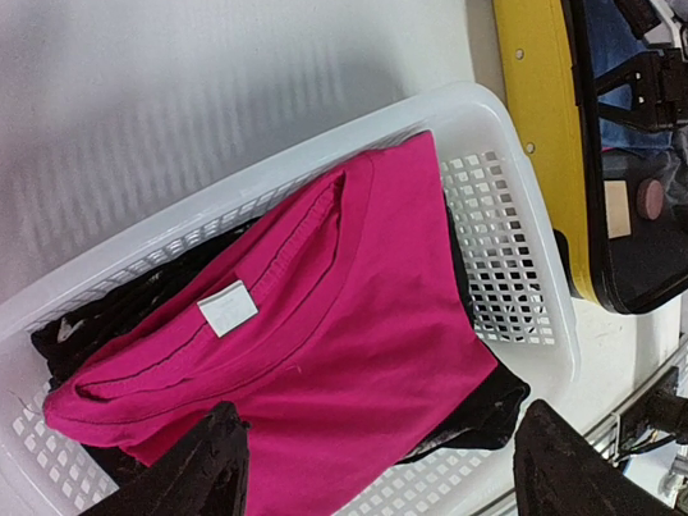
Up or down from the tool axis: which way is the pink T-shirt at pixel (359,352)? For pointing at the pink T-shirt at pixel (359,352), the required vertical shift in the tool frame is down.
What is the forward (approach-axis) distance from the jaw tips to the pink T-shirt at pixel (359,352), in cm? In the pointing direction, the distance still to close between the jaws and the pink T-shirt at pixel (359,352) is 13.9 centimeters.
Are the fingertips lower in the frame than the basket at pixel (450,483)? No.
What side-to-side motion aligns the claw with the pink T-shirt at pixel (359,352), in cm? Laterally, the pink T-shirt at pixel (359,352) lies away from the gripper tips by 1.6 centimeters to the left.
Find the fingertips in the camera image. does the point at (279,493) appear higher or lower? In the camera image, the point at (279,493) appears lower than the fingertips.
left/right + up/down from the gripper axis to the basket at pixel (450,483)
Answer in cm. The alignment correction needed for the basket at pixel (450,483) in the gripper frame is 4.7 centimeters to the right and 21.0 centimeters down.
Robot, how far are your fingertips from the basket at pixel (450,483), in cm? Measured from the fingertips, the basket at pixel (450,483) is 23.5 centimeters away.
